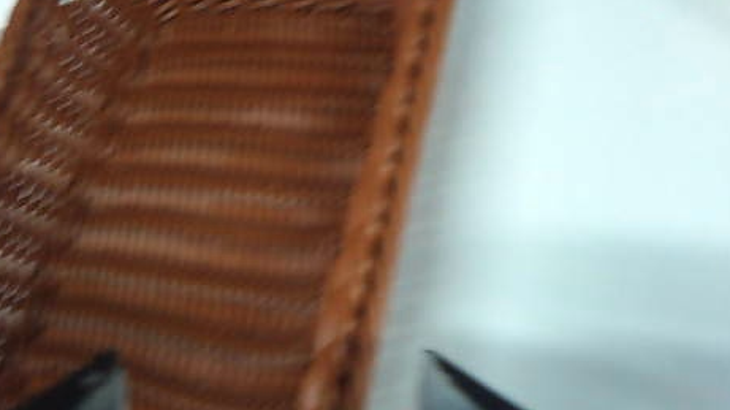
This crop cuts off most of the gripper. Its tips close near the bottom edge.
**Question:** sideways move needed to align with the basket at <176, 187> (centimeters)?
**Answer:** Left 4.5 cm.

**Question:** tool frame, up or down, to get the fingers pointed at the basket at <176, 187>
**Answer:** Down.

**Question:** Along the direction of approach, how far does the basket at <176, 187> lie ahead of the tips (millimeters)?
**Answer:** 210 mm.

